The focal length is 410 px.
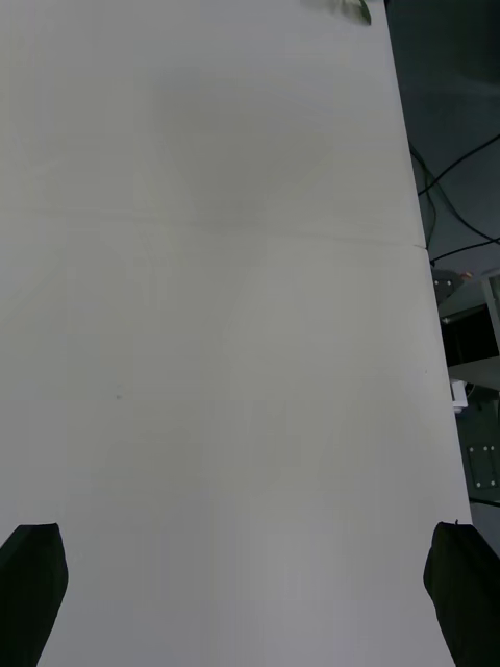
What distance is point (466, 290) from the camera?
648mm

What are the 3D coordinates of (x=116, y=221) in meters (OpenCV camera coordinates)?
(-0.115, -0.099, 0.358)

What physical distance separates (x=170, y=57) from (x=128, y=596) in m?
0.494

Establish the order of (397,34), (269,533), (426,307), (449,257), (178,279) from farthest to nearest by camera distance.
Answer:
1. (397,34)
2. (449,257)
3. (426,307)
4. (178,279)
5. (269,533)

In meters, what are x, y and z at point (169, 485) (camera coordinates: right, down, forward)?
(-0.058, 0.113, 0.304)

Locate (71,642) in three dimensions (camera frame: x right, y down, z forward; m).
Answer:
(-0.115, 0.202, 0.264)

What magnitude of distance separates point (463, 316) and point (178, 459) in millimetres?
539

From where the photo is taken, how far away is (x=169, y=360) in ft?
1.088

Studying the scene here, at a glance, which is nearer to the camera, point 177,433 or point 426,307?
point 177,433

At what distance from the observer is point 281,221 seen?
1.289 ft

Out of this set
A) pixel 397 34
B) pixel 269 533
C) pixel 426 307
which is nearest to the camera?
pixel 269 533

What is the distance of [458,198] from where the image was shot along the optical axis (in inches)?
57.51

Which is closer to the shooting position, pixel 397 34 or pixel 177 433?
pixel 177 433

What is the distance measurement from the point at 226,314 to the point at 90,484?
16.9 centimetres

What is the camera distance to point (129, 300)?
339 millimetres

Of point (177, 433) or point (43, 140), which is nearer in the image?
point (177, 433)

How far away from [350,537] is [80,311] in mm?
280

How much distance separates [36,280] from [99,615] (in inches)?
9.83

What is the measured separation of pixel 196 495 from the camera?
12.04 inches

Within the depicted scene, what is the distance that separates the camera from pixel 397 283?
0.399 meters

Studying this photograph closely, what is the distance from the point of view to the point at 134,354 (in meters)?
0.327

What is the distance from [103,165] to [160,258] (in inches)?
4.20

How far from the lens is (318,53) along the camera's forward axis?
473 mm
